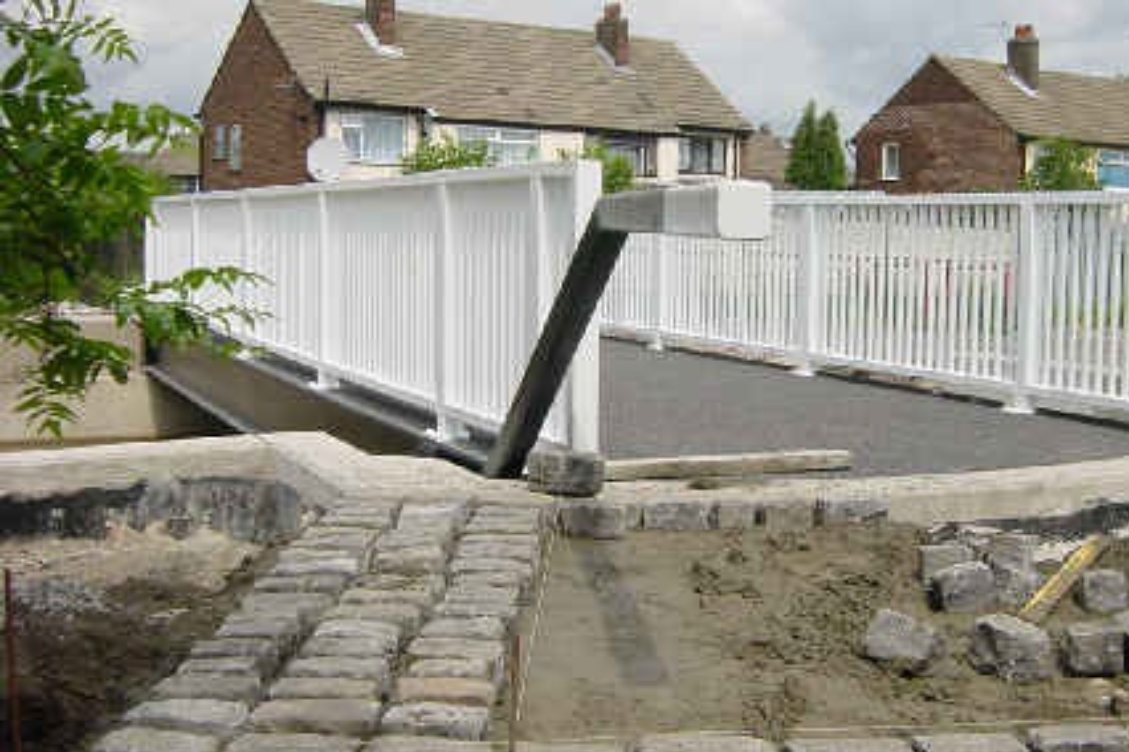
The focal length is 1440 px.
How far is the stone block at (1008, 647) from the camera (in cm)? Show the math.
Endpoints: (971, 648), (1054, 649)
Actual span ≈ 27.7 cm
Span in pixels = √((1054 - 971)² + (649 - 648)²) = 83 px
Distance from the camera = focal length × actual span / span in pixels = 1440 × 27.7 / 83 = 480.6 cm
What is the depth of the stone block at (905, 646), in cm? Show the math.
Endpoints: (865, 626), (936, 660)
Actual span ≈ 26.3 cm
Span in pixels = √((936 - 865)² + (660 - 626)²) = 79 px
Distance from the camera = focal length × actual span / span in pixels = 1440 × 26.3 / 79 = 479.4 cm
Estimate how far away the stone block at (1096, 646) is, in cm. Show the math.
Endpoints: (1060, 649), (1124, 649)
Actual span ≈ 21.3 cm
Span in pixels = 1124 - 1060 = 64 px
Distance from the camera = focal length × actual span / span in pixels = 1440 × 21.3 / 64 = 479.2 cm
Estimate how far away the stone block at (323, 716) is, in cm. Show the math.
Endpoints: (250, 716), (379, 716)
Actual span ≈ 35.5 cm
Span in pixels = 379 - 250 = 129 px
Distance from the camera = focal length × actual span / span in pixels = 1440 × 35.5 / 129 = 396.3 cm
